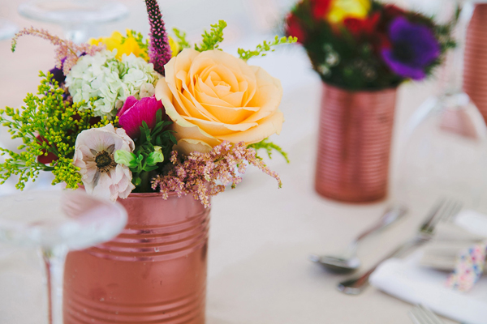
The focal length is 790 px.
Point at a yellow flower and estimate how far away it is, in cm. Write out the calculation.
Pixel: (219, 100)
Endpoints: (156, 86), (282, 115)
Size in pixels = sqrt((282 - 156)^2 + (115 - 86)^2) = 129 px
True size ≈ 7.9 cm
Depth = focal length * true size / size in pixels = 790 * 7.9 / 129 = 48.4 cm
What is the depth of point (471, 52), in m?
1.014
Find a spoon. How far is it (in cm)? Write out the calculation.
Pixel: (351, 249)
Endpoints: (326, 268), (404, 206)
Size in pixels = sqrt((404 - 326)^2 + (268 - 206)^2) = 100 px
True size ≈ 8.1 cm
Depth = focal length * true size / size in pixels = 790 * 8.1 / 100 = 64.0 cm
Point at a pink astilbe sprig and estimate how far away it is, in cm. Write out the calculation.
Pixel: (209, 171)
Endpoints: (152, 185), (260, 159)
Size in pixels = sqrt((260 - 152)^2 + (185 - 159)^2) = 111 px
True size ≈ 6.7 cm
Depth = focal length * true size / size in pixels = 790 * 6.7 / 111 = 47.7 cm
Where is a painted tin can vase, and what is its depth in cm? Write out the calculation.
Pixel: (355, 144)
Endpoints: (348, 202), (359, 91)
Size in pixels = sqrt((359 - 348)^2 + (202 - 91)^2) = 112 px
True size ≈ 10.8 cm
Depth = focal length * true size / size in pixels = 790 * 10.8 / 112 = 76.2 cm
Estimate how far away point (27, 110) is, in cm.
47.4
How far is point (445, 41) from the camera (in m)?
0.746
